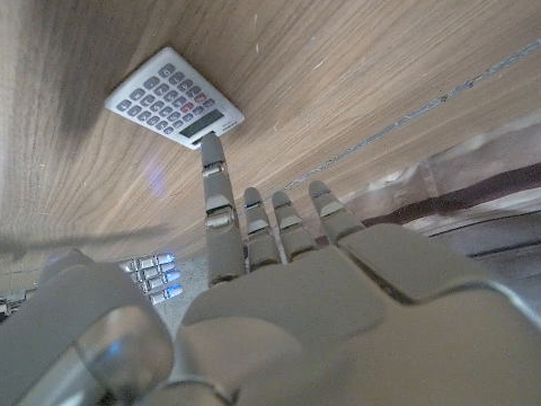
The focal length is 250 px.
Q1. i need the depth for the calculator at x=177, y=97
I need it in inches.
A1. The depth is 6.1 inches.

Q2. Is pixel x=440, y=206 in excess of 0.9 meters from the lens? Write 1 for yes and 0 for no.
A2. 0

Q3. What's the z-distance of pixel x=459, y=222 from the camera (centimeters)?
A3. Its depth is about 48.5 centimeters.

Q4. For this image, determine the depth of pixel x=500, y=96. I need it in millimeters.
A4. Estimated at 345 millimeters.

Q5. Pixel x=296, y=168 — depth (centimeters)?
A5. Estimated at 36.6 centimeters.

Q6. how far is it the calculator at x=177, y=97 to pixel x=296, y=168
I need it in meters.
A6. Estimated: 0.231 meters.

